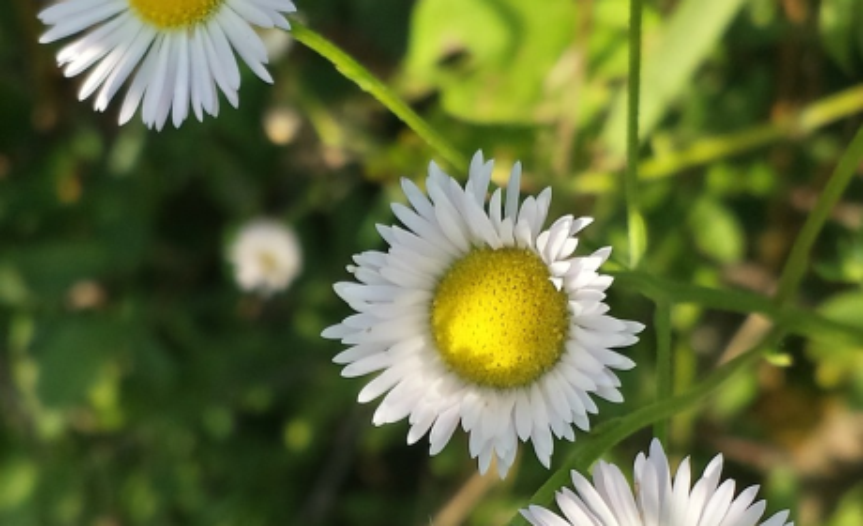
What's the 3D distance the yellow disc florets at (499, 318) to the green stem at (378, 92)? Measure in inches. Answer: approx. 0.5 in
